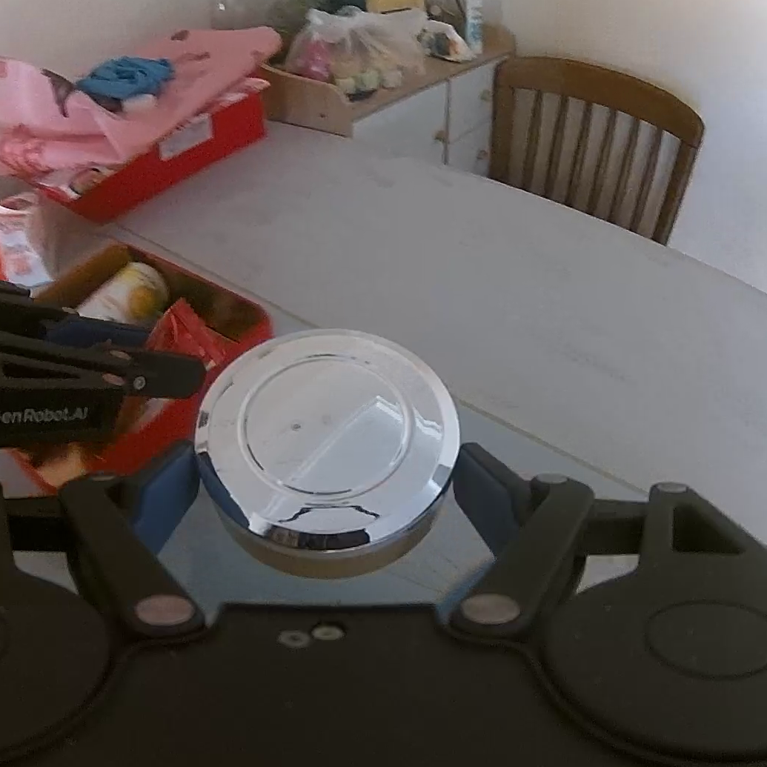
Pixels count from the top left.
Q: Would the left-right distance between the packet at x=186, y=336 and the chrome lid start shrinking if the packet at x=186, y=336 rolled toward the right of the picture?
Options: yes | no
A: yes
Q: If the camera's view of one object were obstructed by the other after lining them up, which would be getting obstructed, the packet at x=186, y=336 or the chrome lid?
Options: the packet | the chrome lid
A: the packet
Q: Is the packet at x=186, y=336 farther from the right or left edge of the photo?
Options: left | right
A: right
Q: In a re-render with exponential distance fog, which would show weaker contrast, the chrome lid or the packet at x=186, y=336?
Options: the chrome lid | the packet
A: the packet
